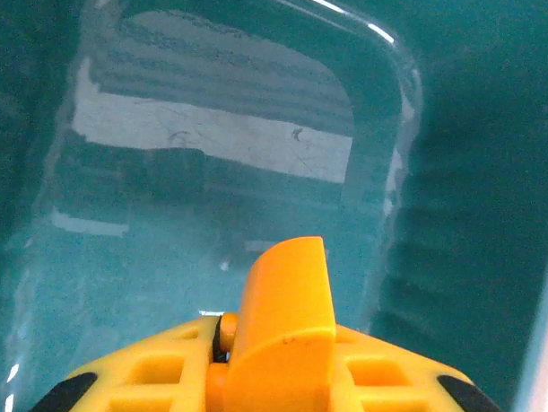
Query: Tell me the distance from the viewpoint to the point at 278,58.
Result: Along the camera's viewing axis, the point at 278,58 is 13.7 centimetres out.
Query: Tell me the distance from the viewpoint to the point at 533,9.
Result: Along the camera's viewing axis, the point at 533,9 is 10.6 centimetres out.
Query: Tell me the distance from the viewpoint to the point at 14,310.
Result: Along the camera's viewing axis, the point at 14,310 is 11.6 centimetres out.
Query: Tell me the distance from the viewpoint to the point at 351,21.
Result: Along the camera's viewing axis, the point at 351,21 is 13.9 centimetres out.
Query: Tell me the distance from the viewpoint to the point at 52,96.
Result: Along the camera's viewing axis, the point at 52,96 is 11.1 centimetres out.
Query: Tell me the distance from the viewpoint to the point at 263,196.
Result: Along the camera's viewing axis, the point at 263,196 is 14.1 centimetres out.
